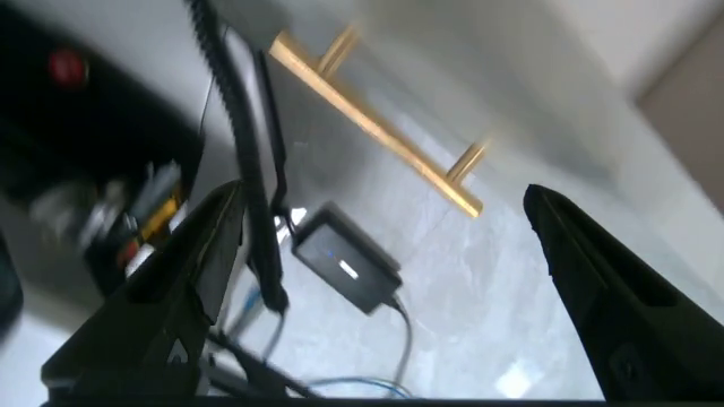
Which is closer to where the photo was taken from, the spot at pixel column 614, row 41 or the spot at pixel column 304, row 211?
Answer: the spot at pixel column 614, row 41
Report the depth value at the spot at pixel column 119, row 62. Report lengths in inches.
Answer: 14.0in
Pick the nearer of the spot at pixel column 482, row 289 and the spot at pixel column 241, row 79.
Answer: the spot at pixel column 241, row 79
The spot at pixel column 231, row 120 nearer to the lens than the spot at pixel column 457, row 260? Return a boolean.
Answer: true
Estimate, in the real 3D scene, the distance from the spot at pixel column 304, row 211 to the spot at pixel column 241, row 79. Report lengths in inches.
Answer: 15.0in
